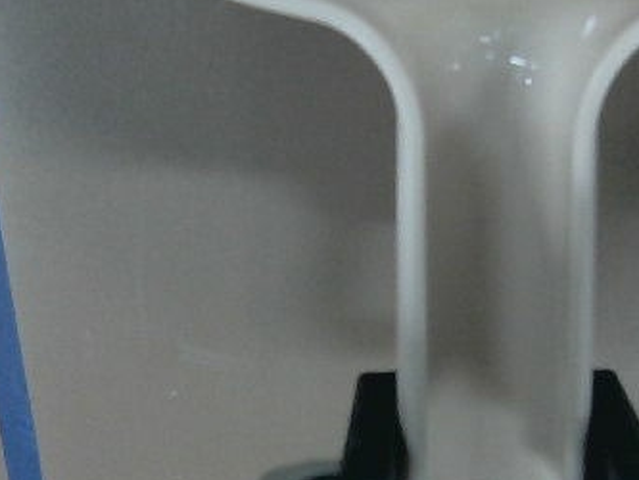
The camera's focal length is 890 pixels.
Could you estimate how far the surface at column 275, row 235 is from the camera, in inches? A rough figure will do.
Approximately 9 in.
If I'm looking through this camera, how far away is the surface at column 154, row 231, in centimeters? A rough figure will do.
23 cm from the camera.
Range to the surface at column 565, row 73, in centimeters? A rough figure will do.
Roughly 15 cm.
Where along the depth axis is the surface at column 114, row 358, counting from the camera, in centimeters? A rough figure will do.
About 24 cm from the camera.
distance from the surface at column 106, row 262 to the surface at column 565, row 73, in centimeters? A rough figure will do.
About 13 cm apart.
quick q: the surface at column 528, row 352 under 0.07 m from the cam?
Nope
